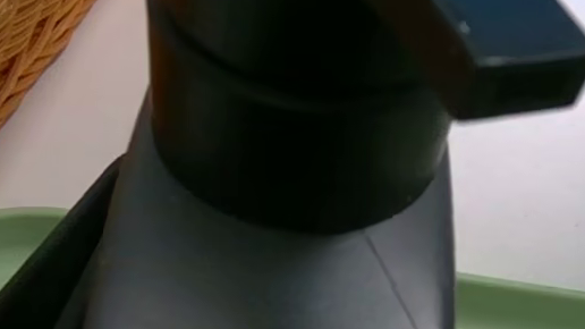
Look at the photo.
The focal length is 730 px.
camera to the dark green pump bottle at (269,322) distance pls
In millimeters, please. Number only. 65
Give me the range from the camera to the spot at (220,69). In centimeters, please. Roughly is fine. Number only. 6
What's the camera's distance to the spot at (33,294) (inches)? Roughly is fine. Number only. 4
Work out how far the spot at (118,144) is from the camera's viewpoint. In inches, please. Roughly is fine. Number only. 9
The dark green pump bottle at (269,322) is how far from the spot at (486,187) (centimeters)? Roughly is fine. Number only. 17
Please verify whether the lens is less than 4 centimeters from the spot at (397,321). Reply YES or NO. NO
